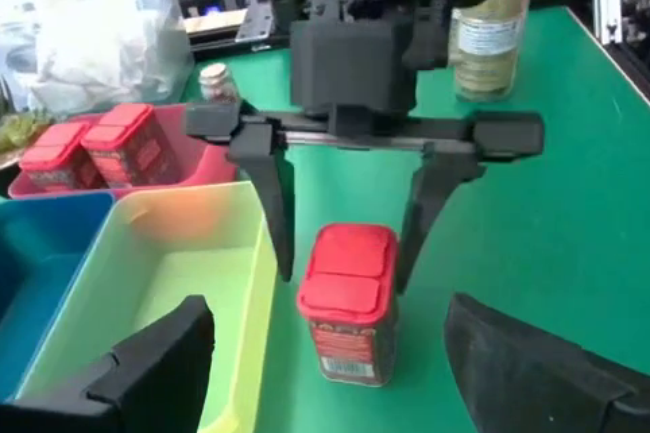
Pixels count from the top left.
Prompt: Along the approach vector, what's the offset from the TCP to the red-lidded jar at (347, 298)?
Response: Close to 103 mm.

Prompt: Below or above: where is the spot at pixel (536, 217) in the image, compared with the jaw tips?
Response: The spot at pixel (536, 217) appears above the jaw tips in the image.

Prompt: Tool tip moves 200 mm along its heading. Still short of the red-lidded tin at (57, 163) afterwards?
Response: yes

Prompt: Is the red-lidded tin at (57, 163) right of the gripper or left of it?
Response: It's left for the red-lidded tin at (57, 163).

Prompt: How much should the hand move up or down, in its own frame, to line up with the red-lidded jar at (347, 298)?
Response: Shift 47 mm down.

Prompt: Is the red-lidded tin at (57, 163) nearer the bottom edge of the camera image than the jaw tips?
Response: No.

